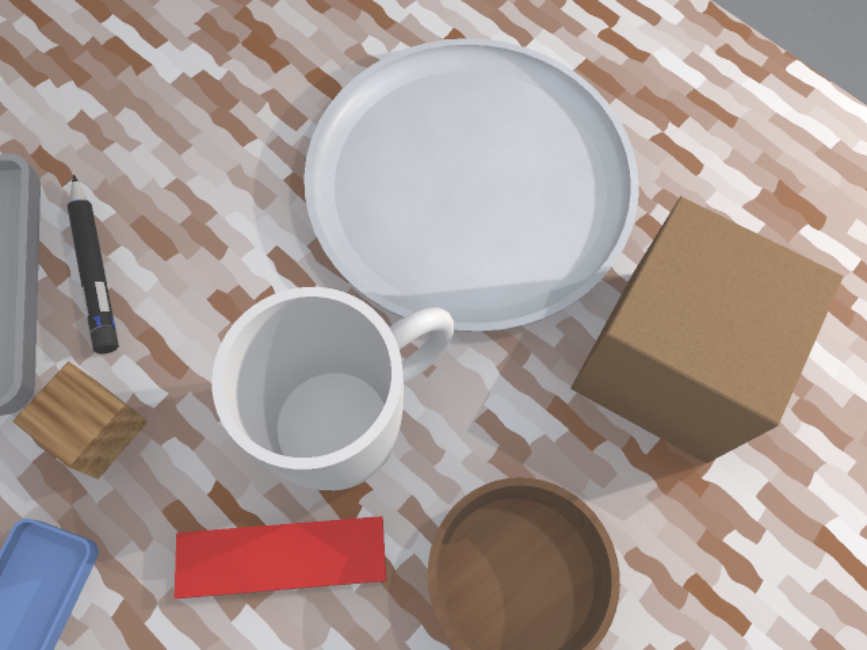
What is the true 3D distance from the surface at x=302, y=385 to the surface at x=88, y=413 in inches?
Approximately 3.8 inches
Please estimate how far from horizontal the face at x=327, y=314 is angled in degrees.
Approximately 89°
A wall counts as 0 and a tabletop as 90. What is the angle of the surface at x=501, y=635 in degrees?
Approximately 90°
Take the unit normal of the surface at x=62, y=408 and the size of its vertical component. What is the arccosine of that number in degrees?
Approximately 0°
